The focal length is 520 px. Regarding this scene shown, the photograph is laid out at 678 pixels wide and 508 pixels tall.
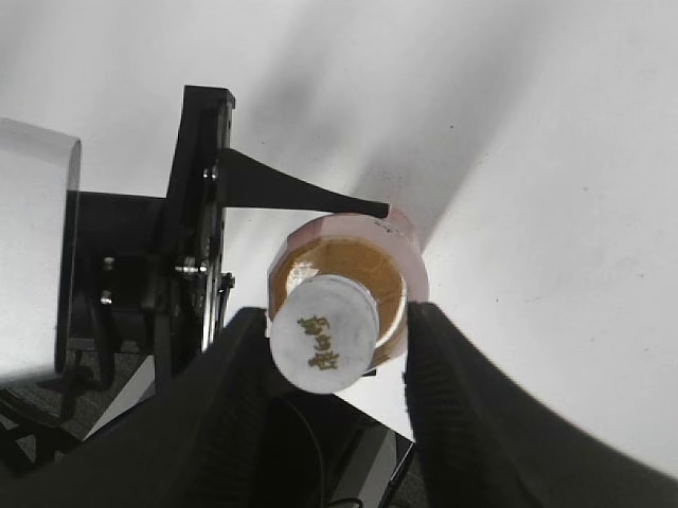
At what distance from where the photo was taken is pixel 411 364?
0.368ft

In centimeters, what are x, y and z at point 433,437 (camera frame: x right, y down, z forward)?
(1.7, 3.7, 9.5)

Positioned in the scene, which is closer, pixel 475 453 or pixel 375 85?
pixel 475 453

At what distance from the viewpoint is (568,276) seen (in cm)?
33.5

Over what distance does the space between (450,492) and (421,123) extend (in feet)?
0.922

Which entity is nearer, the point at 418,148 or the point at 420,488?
the point at 418,148

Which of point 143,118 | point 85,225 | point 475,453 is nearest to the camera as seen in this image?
point 475,453

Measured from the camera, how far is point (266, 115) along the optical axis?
354 mm

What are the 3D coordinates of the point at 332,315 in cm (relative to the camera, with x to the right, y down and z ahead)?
(-0.2, 2.1, 13.6)

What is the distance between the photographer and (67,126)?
37.7 cm

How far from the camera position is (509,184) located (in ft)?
1.099

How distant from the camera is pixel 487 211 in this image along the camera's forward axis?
1.112ft

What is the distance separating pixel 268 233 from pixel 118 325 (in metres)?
0.175

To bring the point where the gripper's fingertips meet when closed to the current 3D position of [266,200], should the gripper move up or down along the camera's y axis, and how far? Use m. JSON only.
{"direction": "up", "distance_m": 0.039}

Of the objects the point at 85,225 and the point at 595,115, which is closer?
the point at 85,225

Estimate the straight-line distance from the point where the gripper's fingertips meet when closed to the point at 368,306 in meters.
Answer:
0.023

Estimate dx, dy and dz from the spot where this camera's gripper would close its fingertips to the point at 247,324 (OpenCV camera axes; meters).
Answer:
(-0.018, -0.007, -0.016)

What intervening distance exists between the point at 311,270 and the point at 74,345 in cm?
9.8

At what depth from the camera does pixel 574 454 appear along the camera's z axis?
0.065 m

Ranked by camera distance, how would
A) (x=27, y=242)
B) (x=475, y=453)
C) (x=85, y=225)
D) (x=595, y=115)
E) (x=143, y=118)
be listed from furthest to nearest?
1. (x=143, y=118)
2. (x=595, y=115)
3. (x=85, y=225)
4. (x=27, y=242)
5. (x=475, y=453)

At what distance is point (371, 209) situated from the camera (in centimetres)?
20.8

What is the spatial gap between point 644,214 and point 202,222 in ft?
0.885

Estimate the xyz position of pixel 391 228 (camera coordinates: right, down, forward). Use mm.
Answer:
(19, -2, 194)

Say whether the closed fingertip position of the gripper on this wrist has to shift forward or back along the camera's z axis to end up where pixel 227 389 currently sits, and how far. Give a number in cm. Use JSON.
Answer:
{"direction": "back", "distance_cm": 3.6}

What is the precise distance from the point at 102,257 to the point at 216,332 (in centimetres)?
6.5

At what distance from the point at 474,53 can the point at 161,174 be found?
226mm

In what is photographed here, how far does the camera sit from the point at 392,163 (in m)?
0.344
